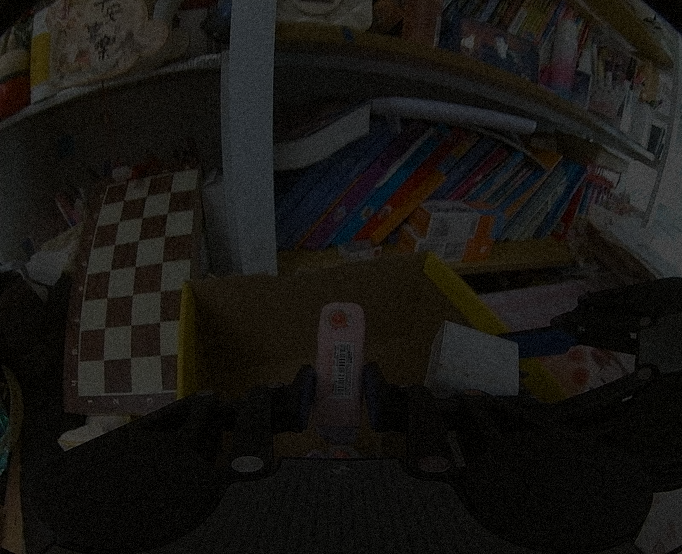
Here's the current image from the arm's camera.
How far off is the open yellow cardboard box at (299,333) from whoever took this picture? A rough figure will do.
0.31 m
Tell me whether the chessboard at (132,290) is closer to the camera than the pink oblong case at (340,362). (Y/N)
N
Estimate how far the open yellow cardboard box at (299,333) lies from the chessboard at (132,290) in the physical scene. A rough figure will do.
0.17 m
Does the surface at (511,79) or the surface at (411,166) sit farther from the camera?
The surface at (411,166)
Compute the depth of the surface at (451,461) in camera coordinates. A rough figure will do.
0.06 m
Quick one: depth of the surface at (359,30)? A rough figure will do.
0.23 m
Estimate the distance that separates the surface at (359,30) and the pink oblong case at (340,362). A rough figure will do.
0.31 m
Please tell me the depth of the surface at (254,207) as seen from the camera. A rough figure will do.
0.30 m
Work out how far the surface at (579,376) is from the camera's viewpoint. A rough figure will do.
0.25 m
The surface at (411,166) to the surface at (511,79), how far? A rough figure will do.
0.19 m
